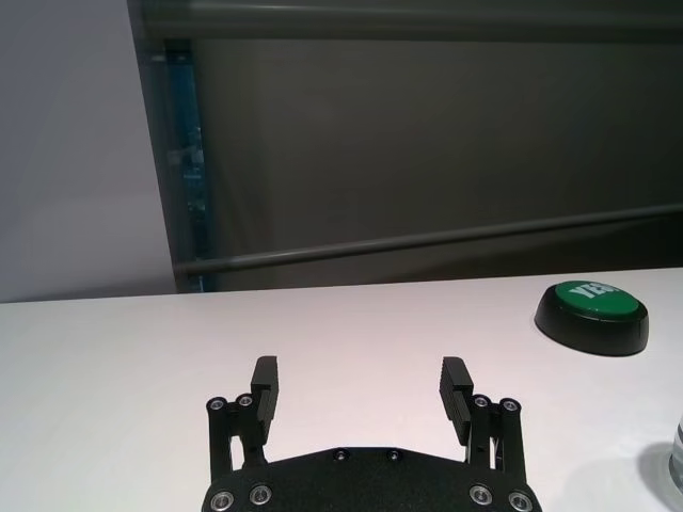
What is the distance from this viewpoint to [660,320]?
0.390 meters

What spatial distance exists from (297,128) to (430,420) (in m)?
0.672

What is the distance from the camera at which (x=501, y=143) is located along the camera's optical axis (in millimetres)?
938

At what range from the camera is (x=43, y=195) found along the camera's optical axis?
1.379 ft

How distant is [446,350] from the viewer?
1.156 ft

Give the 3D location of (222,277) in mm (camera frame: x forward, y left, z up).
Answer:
(910, 251, -49)

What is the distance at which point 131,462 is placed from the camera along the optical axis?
24.8 centimetres

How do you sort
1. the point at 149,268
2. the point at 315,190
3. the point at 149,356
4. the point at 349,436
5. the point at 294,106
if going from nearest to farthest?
the point at 349,436 → the point at 149,356 → the point at 149,268 → the point at 294,106 → the point at 315,190

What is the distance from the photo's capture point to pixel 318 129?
0.835 metres

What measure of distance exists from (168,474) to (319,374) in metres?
0.124

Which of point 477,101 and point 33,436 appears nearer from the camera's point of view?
point 33,436

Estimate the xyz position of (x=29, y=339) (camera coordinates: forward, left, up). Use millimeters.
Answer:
(381, 284, -78)

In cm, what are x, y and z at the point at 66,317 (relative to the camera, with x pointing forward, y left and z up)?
(41.9, 27.4, -6.3)

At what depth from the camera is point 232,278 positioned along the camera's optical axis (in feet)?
2.999

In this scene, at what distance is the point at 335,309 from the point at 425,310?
0.090 meters

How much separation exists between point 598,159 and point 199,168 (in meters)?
0.929

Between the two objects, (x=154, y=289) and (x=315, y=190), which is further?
(x=315, y=190)

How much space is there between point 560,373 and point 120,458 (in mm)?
312

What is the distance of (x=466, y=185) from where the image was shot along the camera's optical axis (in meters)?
0.955

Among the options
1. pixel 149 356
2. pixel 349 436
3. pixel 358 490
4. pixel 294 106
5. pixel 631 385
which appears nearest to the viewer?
pixel 358 490

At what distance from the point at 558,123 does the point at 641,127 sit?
9.37 inches

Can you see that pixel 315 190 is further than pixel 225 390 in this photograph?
Yes

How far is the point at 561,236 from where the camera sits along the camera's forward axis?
1.074 meters
